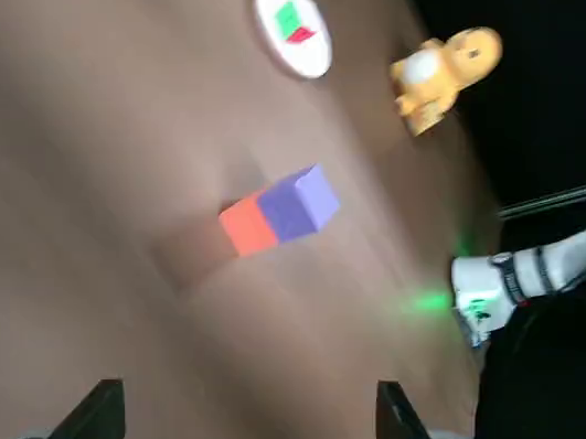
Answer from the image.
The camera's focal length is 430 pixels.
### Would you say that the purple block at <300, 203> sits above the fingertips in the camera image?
Yes.

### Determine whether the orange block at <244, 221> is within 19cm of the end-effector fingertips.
No.

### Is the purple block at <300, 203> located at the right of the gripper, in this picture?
Yes.

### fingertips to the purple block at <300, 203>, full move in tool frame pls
2.8cm to the right / 6.0cm up / 31.2cm forward.

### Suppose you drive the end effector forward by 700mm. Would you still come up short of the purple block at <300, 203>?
No.

